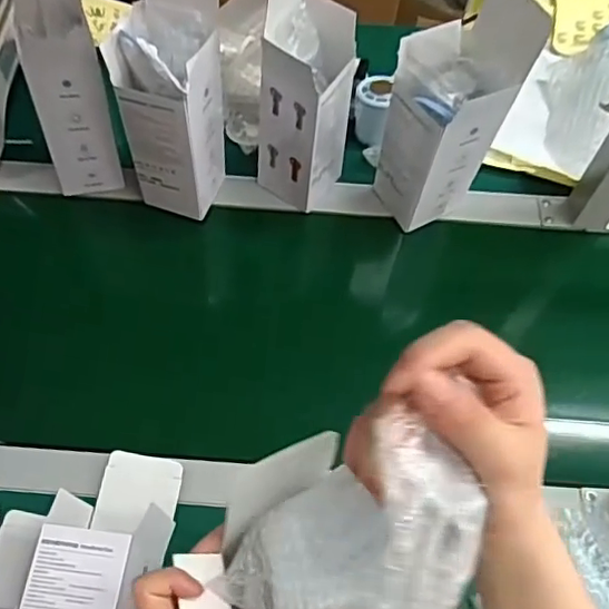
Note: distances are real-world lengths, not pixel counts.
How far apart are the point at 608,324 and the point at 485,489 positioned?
89.7 centimetres

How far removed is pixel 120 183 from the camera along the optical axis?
2.370 feet

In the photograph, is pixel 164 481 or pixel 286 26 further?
pixel 286 26

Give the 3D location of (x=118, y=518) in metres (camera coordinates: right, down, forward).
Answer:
(-0.162, 0.186, 0.526)

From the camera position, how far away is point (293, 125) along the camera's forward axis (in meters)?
0.654

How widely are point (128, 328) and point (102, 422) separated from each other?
12.9 cm

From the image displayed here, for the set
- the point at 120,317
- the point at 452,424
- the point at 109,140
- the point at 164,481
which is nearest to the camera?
the point at 452,424

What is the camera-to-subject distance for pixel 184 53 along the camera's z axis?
0.575 m

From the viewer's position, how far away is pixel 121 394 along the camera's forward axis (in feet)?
2.680

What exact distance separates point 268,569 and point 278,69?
1.495 ft

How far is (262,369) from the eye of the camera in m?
0.871

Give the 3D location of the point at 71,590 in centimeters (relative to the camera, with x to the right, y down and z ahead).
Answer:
(-17.1, 21.0, 43.7)

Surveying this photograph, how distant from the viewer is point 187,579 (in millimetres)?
337

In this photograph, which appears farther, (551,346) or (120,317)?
(551,346)

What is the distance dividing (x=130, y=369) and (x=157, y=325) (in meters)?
0.067

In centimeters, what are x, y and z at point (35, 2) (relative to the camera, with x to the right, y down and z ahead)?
(-25.1, -27.7, 60.9)

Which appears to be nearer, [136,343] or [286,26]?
[286,26]

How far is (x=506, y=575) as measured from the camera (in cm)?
27.8

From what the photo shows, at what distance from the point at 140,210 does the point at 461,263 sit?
0.406 metres

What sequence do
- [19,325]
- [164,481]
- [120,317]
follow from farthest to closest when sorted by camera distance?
[19,325]
[120,317]
[164,481]

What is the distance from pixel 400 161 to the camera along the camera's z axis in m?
0.672

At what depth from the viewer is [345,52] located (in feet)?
2.082

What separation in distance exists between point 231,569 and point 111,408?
19.69 inches
